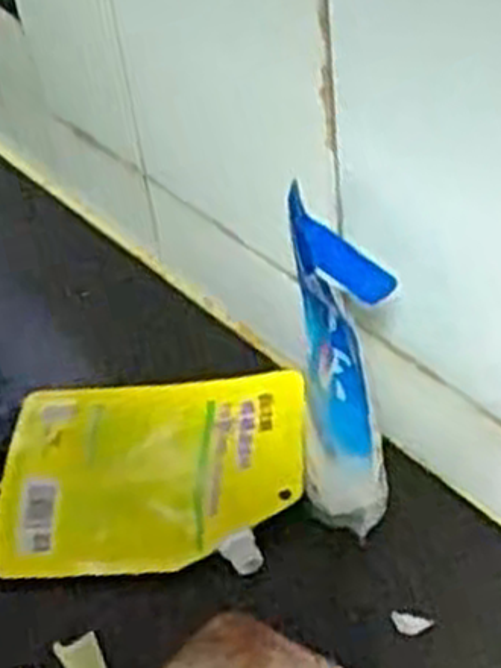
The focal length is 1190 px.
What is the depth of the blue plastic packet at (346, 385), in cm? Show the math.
Endpoints: (296, 181), (319, 520)
Real span: about 17.8 cm
Span in the image = sqrt((319 - 296)^2 + (520 - 181)^2) = 340 px
Distance = focal length * real span / span in the image = 1190 * 17.8 / 340 = 62.3 cm
